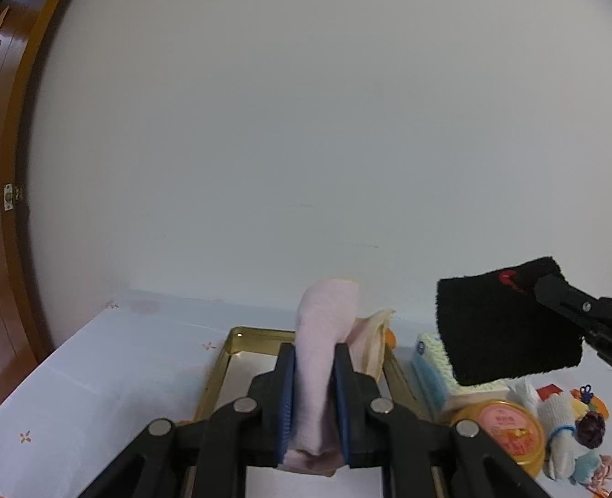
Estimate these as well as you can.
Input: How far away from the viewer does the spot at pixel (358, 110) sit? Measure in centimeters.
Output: Maybe 39.4 centimeters.
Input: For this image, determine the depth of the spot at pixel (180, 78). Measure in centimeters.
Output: It's about 38.4 centimeters away.
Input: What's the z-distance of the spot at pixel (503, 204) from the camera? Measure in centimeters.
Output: It's 41.5 centimeters away.
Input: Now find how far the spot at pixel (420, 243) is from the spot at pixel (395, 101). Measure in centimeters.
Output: The distance is about 24.0 centimeters.
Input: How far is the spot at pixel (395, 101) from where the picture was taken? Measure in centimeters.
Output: The depth is 38.5 centimeters.
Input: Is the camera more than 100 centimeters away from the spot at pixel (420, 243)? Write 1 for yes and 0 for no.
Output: 0
